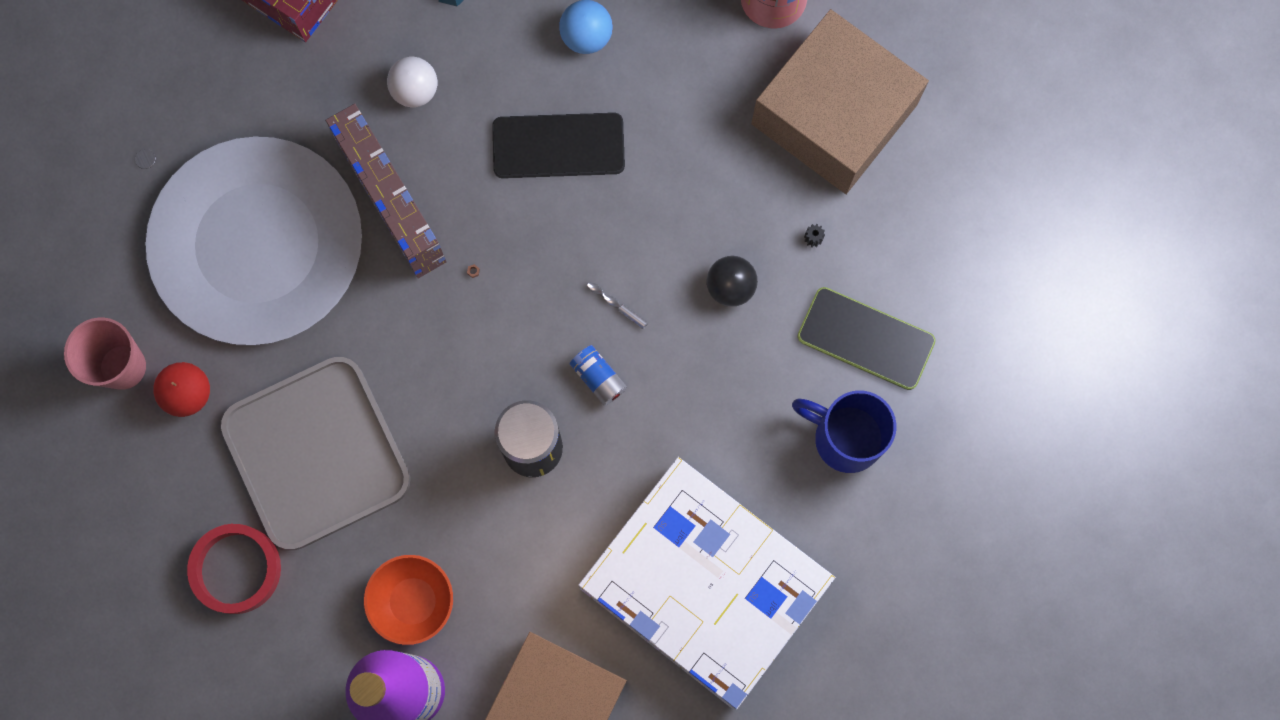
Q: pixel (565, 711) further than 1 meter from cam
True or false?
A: true
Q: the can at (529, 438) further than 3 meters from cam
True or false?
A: false
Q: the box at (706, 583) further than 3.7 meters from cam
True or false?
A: false
